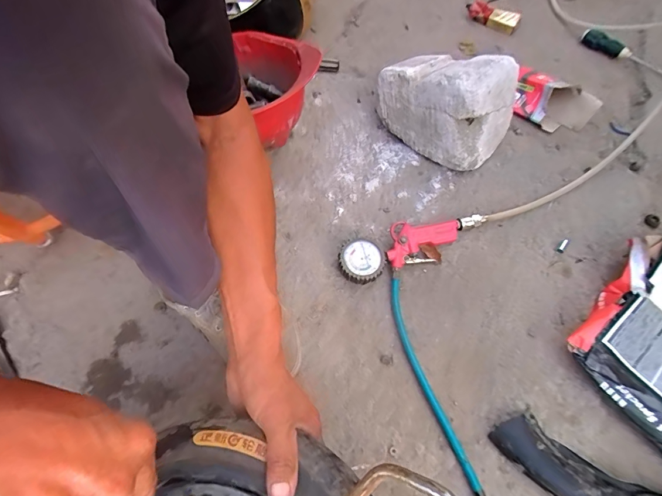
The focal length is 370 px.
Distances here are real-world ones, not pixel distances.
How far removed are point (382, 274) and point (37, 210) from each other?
0.624 metres

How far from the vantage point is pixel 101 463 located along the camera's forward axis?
0.199 meters

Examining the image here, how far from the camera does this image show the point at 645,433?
18.17 inches

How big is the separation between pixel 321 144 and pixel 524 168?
14.60 inches

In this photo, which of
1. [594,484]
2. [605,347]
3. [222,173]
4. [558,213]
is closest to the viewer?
[222,173]

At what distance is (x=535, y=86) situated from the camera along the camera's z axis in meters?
0.694

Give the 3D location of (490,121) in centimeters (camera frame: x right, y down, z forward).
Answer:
(26.8, -21.2, 61.7)

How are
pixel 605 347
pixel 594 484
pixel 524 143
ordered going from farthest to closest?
pixel 524 143
pixel 605 347
pixel 594 484

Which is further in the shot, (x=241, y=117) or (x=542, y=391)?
(x=542, y=391)

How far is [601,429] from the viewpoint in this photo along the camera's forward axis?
1.541 ft

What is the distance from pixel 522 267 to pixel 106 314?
0.652m

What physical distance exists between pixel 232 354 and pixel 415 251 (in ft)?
1.082

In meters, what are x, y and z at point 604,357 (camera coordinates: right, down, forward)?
(0.352, 0.141, 0.472)

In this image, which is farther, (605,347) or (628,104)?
(628,104)

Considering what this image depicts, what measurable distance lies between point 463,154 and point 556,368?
0.356 metres

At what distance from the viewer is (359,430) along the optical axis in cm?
47.8

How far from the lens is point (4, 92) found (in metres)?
0.134

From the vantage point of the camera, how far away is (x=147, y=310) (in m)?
0.559

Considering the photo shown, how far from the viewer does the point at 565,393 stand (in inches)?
19.33

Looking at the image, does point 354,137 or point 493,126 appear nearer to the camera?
point 493,126

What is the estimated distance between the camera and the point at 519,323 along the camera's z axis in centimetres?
53.7

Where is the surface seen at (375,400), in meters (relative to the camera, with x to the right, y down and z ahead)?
(0.061, 0.206, 0.495)

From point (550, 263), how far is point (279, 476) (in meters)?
0.508
